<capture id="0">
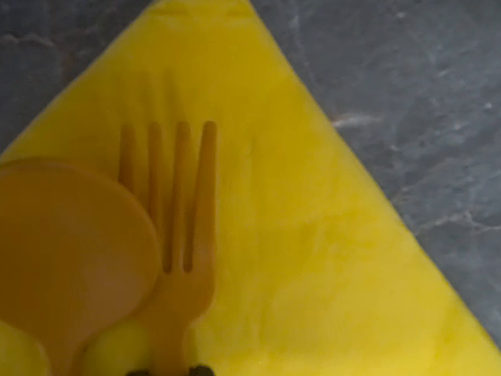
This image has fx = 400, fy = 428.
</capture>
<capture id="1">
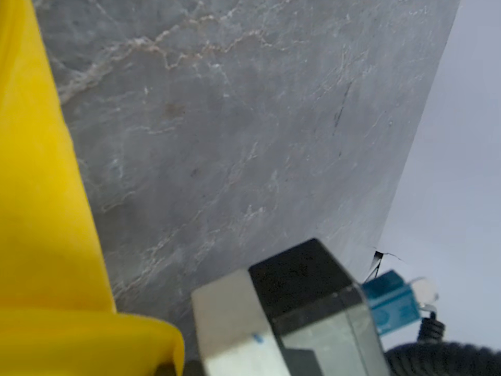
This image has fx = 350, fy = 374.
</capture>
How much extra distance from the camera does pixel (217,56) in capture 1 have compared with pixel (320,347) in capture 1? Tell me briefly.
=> 3.0cm more distance.
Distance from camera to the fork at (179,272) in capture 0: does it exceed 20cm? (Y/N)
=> N.
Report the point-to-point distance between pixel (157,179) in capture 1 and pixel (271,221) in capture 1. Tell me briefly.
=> Around 10.8cm, point to point.
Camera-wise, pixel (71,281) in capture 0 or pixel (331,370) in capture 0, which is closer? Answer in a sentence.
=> The closer one is pixel (71,281) in capture 0.
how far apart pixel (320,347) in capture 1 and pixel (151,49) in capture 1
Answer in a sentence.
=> The distance is about 8.9cm.
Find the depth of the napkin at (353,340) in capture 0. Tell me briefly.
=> 11.2cm, roughly.
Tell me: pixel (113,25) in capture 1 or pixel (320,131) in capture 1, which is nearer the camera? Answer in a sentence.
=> Pixel (113,25) in capture 1 sits closer.
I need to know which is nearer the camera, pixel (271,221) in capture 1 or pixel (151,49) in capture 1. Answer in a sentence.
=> Pixel (151,49) in capture 1 is nearer the lens.
